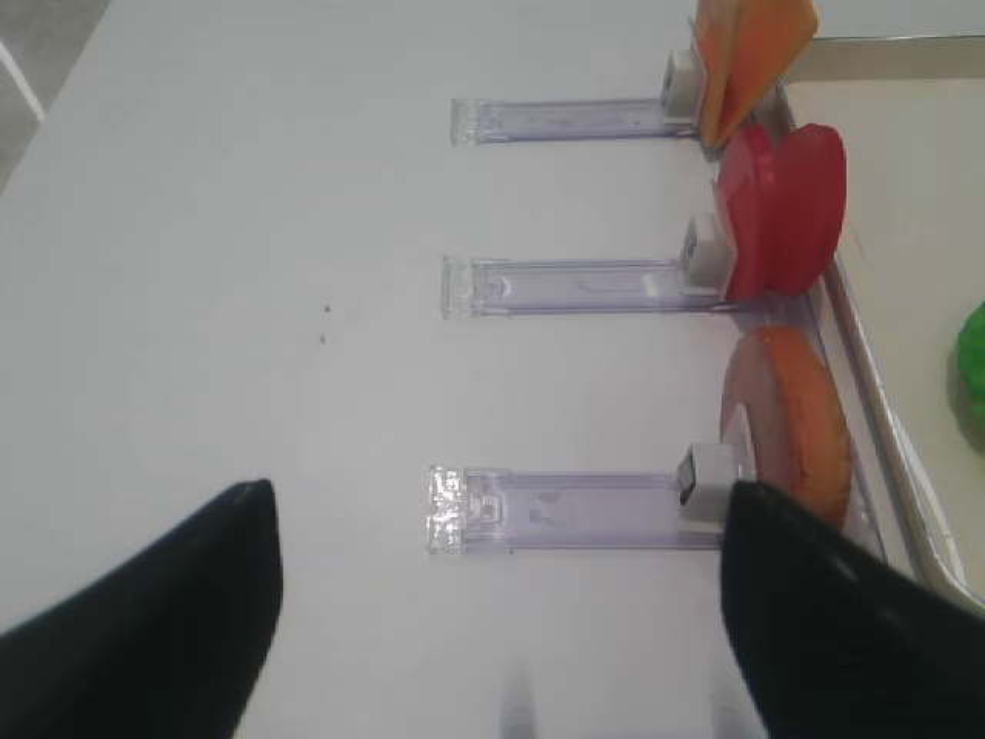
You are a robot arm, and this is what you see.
To be in line with the cheese, the fingertips should slide 144 mm right.
In the camera picture, the jaws need to travel toward the cheese by going up.
Measured along the approach axis, the fingertips are short of the cheese by 344 mm.
The tomato slices lies to the gripper's right.
Along the camera's viewing axis, the tomato slices is 340 mm out.
